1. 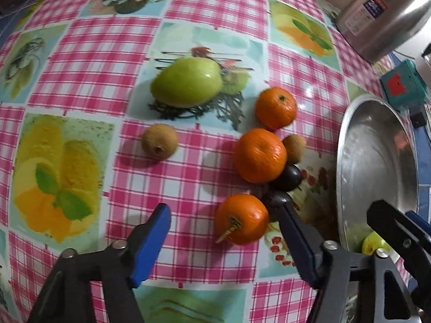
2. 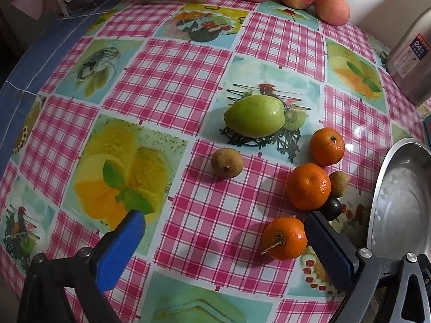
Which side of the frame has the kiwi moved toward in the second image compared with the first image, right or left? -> right
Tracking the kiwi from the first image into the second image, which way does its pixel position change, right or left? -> right
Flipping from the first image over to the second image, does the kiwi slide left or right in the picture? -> right
